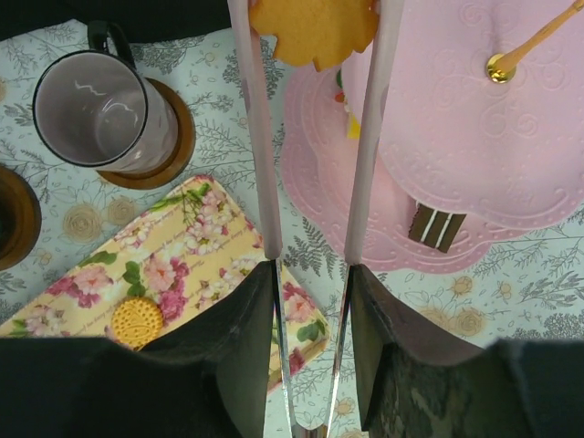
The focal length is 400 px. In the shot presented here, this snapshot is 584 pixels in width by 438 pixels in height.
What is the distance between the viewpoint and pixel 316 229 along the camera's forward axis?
1.307 ft

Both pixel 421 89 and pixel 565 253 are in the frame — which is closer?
pixel 421 89

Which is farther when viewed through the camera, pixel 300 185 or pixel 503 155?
pixel 300 185

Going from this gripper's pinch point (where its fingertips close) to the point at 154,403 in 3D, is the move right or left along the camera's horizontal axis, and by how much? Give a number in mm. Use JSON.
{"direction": "left", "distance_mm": 22}

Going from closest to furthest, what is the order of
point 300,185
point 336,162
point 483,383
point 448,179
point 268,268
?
point 483,383 → point 268,268 → point 448,179 → point 336,162 → point 300,185

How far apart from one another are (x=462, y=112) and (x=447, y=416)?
17.5 cm

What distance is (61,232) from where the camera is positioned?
0.408 meters

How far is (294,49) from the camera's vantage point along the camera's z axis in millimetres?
119

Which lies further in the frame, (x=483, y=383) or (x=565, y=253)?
(x=565, y=253)

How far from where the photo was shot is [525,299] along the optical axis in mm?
389

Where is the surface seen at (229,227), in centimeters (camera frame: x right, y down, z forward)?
(-6.2, 0.9, 39.8)

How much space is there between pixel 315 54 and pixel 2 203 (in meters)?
0.398

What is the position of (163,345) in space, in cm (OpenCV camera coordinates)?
(-2.4, 2.3, 7.4)

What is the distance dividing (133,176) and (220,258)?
115 millimetres

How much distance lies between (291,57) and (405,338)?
0.088 m

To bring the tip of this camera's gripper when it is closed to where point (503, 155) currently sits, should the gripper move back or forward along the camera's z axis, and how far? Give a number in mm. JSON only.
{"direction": "forward", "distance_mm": 35}

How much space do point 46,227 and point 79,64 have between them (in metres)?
0.179

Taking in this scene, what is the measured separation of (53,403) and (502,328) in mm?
440

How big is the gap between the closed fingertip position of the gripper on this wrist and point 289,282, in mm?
245

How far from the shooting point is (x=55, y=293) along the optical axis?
0.401 metres

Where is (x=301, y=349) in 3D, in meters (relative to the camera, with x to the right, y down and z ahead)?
(0.010, 0.131, 0.396)

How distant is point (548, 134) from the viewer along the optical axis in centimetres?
18.3

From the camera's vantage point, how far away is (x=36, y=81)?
16.06 inches

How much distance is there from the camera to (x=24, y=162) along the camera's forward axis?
40.9 centimetres

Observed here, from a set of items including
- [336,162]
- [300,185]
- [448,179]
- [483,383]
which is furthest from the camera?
[300,185]

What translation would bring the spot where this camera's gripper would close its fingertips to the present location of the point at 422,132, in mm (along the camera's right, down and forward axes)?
(54, -61, 36)

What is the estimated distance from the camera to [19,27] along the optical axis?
1.312 ft
